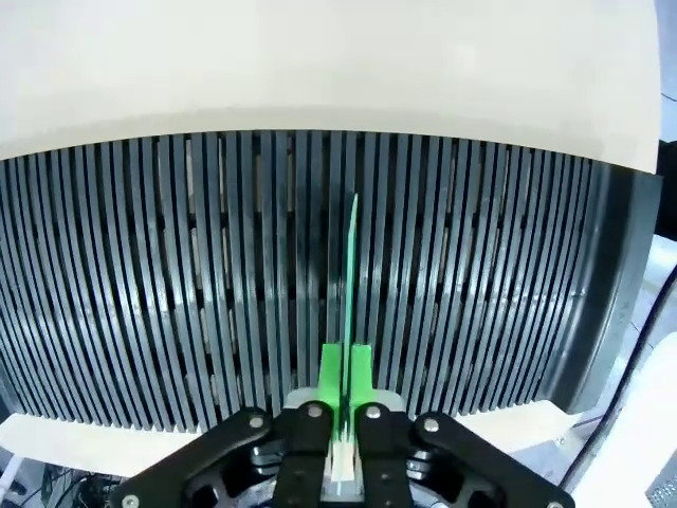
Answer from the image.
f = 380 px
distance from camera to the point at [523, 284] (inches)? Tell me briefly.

Looks like 8.2 in.

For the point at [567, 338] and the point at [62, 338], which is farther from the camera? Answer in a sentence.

It would be the point at [567, 338].

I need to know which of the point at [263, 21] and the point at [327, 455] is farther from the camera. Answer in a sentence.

The point at [263, 21] is the more distant one.

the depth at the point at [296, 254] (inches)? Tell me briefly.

Roughly 7.3 in from the viewpoint.

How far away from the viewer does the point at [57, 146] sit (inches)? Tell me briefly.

6.5 in from the camera.

